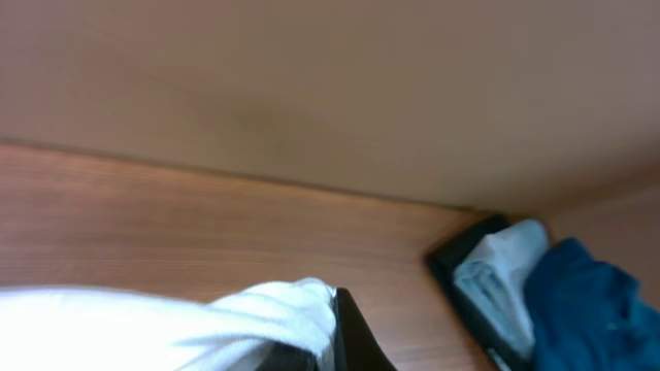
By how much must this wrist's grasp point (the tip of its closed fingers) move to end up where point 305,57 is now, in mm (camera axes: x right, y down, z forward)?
(-18, -134, 163)

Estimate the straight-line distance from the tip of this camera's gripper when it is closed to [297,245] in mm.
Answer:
319

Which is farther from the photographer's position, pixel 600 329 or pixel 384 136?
pixel 600 329

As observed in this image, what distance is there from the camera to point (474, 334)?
47.6 cm

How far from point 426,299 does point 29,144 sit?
1.615 ft

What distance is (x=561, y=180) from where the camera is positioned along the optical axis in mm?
555

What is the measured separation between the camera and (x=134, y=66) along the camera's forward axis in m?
0.245

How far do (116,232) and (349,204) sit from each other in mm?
291

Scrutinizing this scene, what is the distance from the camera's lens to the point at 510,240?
0.535 meters

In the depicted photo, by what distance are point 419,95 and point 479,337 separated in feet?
1.187

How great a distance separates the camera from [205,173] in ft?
1.298

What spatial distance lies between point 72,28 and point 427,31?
24.1 cm

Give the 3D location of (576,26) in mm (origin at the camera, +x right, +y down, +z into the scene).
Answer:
(199, -129, 267)

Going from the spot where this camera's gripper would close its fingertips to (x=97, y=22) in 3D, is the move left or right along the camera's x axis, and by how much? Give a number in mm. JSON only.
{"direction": "left", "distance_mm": 147}

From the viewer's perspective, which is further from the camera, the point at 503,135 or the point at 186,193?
the point at 503,135

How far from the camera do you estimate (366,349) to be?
61 mm

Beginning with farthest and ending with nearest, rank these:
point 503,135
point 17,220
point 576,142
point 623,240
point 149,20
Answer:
point 623,240 > point 576,142 > point 503,135 > point 17,220 > point 149,20

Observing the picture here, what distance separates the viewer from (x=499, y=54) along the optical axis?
0.283 metres

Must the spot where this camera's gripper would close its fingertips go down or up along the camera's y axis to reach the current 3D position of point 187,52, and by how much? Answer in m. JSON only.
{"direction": "up", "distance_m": 0.131}

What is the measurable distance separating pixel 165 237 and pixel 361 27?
0.268 meters

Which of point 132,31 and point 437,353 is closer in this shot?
point 132,31

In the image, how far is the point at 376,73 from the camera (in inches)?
11.21

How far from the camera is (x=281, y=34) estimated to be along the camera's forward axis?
0.776ft

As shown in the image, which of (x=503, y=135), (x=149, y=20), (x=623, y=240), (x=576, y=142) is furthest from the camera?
(x=623, y=240)

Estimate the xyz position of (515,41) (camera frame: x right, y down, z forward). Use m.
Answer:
(0.151, -0.119, 0.272)

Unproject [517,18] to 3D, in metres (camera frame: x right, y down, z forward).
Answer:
(0.141, -0.127, 0.250)

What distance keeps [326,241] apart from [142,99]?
0.262 meters
